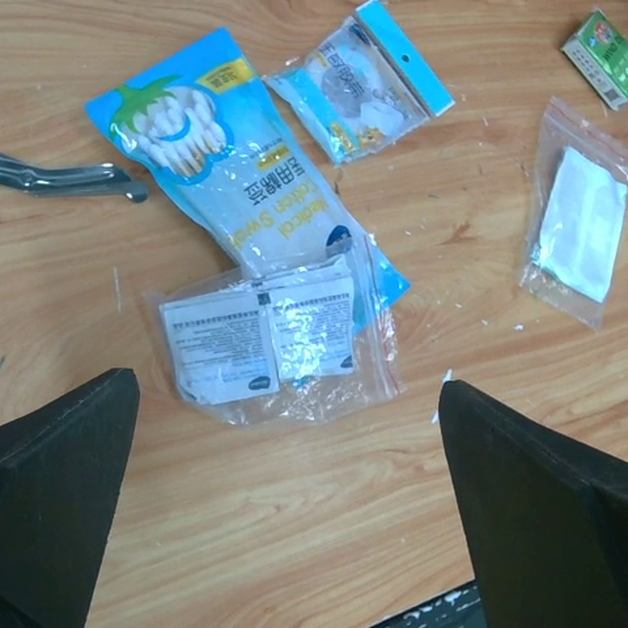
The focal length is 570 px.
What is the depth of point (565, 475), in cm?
8.4
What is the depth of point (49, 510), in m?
0.099
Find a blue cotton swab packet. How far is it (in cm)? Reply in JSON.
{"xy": [241, 170], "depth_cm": 28.6}
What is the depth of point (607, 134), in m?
0.395
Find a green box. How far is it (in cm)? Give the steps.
Pixel: (606, 55)
Endpoints: (586, 78), (627, 42)
Size in pixels = √((627 − 586)² + (78 − 42)²) = 55 px
Actual size ≈ 3.5 cm
Distance from the camera = focal length × actual size / size in pixels = 570 × 3.5 / 55 = 36.3 cm
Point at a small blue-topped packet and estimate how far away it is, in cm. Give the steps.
Pixel: (364, 79)
Endpoints: (323, 40), (398, 139)
Size in pixels = √((398 − 323)² + (139 − 40)²) = 124 px
Actual size ≈ 6.9 cm
Distance from the camera = focal length × actual size / size in pixels = 570 × 6.9 / 124 = 31.7 cm
